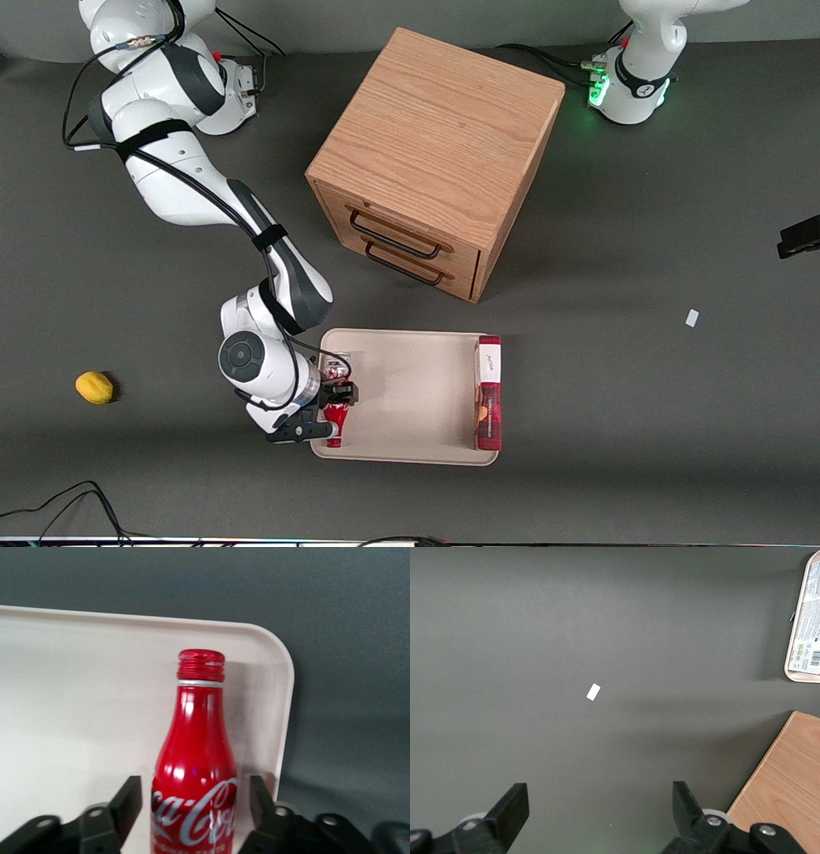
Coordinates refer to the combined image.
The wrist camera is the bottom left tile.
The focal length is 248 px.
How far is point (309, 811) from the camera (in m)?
0.167
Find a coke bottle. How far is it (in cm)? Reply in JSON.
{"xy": [195, 751], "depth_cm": 13.5}
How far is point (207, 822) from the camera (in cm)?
13.0
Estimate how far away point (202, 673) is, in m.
0.141
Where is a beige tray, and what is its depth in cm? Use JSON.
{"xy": [76, 693], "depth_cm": 20.0}
